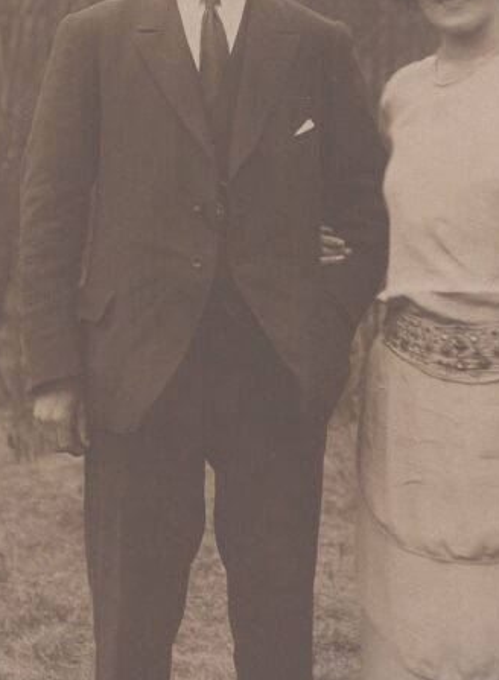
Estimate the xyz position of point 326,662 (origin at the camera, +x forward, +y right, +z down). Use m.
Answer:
(3.90, 0.20, 0.84)

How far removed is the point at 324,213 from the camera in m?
2.71

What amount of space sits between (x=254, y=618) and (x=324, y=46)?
105 cm

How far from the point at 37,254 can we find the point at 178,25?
47cm

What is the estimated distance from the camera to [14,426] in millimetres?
5671

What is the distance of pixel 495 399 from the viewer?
8.14 ft

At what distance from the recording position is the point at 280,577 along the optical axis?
2703 millimetres

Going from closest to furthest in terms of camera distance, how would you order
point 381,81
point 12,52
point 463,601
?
point 463,601 < point 12,52 < point 381,81

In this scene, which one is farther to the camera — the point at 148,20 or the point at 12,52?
the point at 12,52

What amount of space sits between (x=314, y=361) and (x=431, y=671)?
22.2 inches

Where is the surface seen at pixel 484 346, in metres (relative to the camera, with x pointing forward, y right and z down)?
(2.49, 0.40, 0.01)

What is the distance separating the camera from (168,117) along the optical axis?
2.53 meters

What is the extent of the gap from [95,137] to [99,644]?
917mm

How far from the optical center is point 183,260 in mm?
2527

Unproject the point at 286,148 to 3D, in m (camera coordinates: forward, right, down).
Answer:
(2.57, 0.07, -0.34)

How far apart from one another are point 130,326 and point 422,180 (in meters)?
0.57

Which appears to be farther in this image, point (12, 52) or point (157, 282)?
point (12, 52)

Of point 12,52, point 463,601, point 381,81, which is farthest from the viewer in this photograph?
point 381,81

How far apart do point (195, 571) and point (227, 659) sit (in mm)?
682

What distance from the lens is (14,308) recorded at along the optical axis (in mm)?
6908

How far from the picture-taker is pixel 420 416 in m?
2.54

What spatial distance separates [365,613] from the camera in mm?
2721

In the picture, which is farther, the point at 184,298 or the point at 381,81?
the point at 381,81
